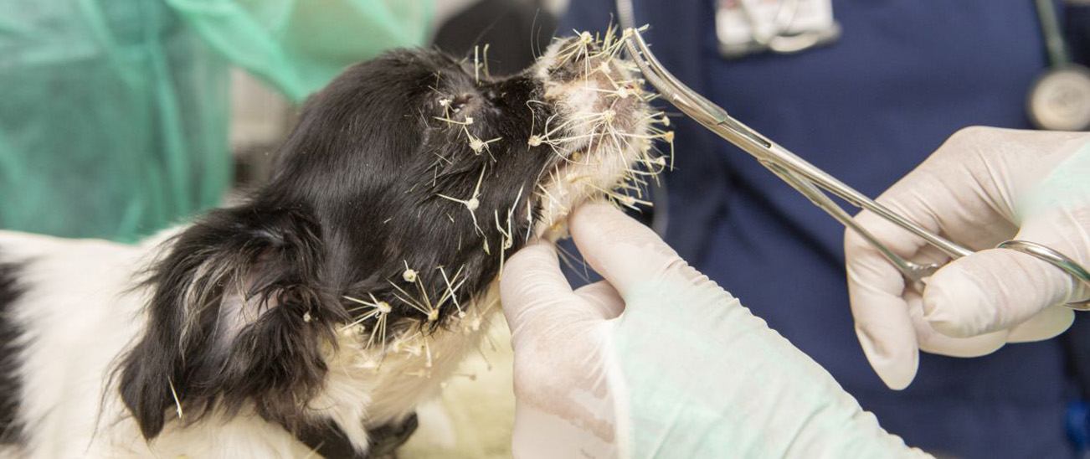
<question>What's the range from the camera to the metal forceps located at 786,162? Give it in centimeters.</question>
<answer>31.0 cm</answer>
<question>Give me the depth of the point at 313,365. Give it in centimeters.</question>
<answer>34.3 cm</answer>
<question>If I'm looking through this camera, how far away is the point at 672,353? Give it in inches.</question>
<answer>11.4 in</answer>
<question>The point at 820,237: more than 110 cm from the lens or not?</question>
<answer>Nope</answer>
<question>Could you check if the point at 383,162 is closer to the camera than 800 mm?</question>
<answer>Yep</answer>
